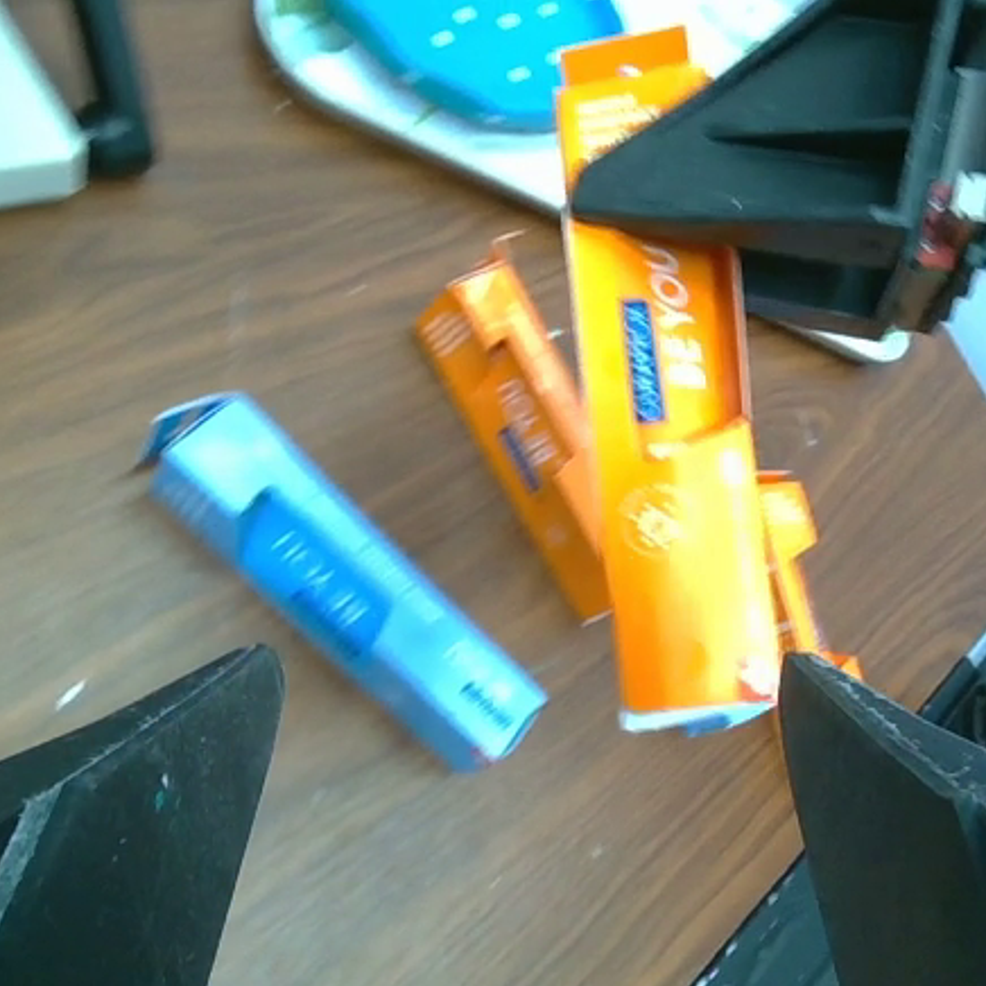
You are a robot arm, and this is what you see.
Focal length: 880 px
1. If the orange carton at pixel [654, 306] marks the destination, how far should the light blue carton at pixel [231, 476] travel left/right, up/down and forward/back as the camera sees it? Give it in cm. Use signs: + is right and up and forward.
[13.6, 3.6, -8.5]
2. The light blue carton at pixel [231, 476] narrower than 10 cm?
Yes.
